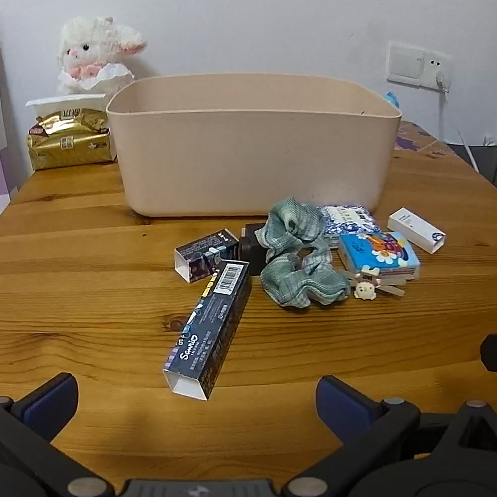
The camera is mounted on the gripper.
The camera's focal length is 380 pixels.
Operator: From which side should air be blown at the blue cartoon tissue pack to move it toward the photo's middle, left or right?
Robot: right
Operator: Does reaching the blue cartoon tissue pack with the camera take a longer move than reaching the plush lamb?
Robot: no
Operator: Which is safer from a crop that removes the bottom part of the photo, the plush lamb or the blue cartoon tissue pack?
Robot: the plush lamb
